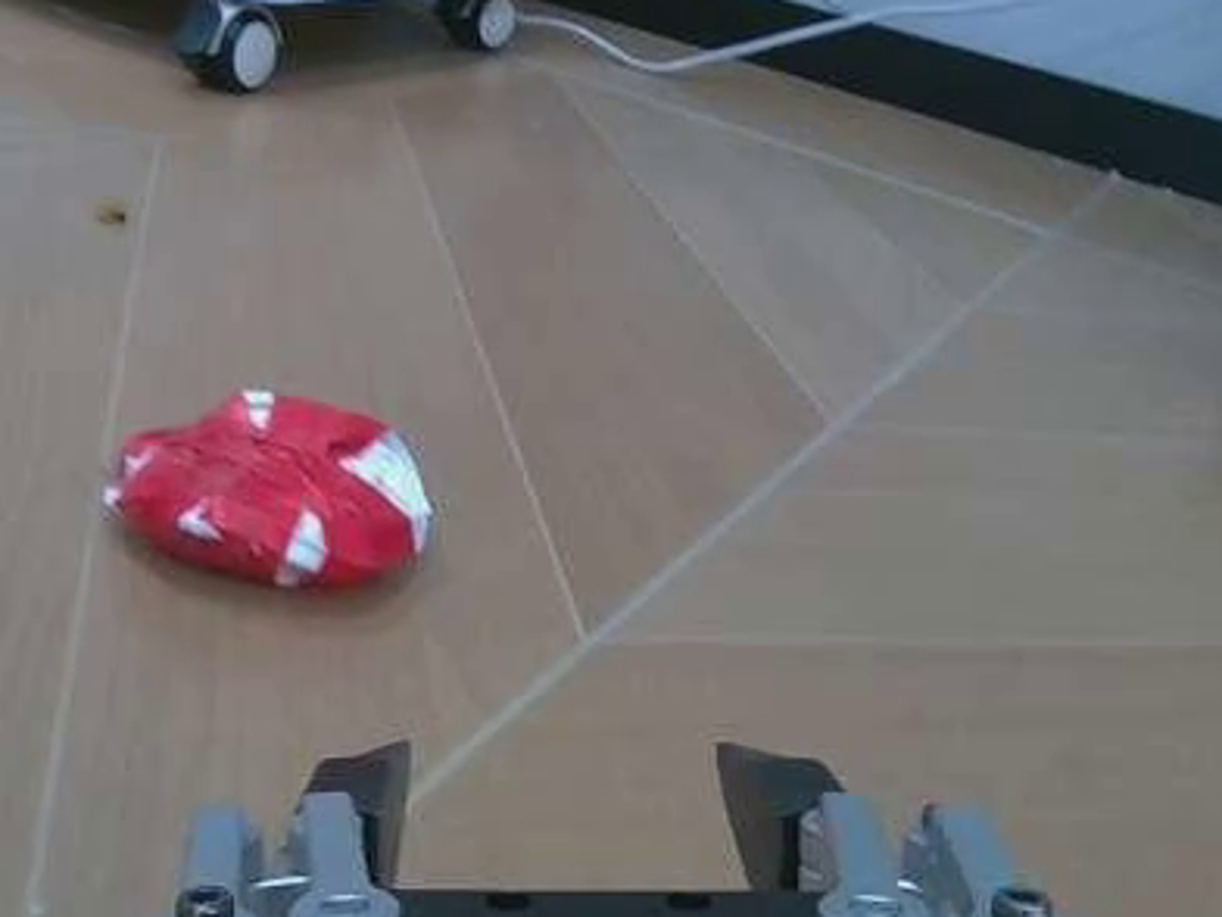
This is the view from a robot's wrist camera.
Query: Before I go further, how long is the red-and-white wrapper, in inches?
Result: 4 in
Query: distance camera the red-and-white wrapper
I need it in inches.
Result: 13 in
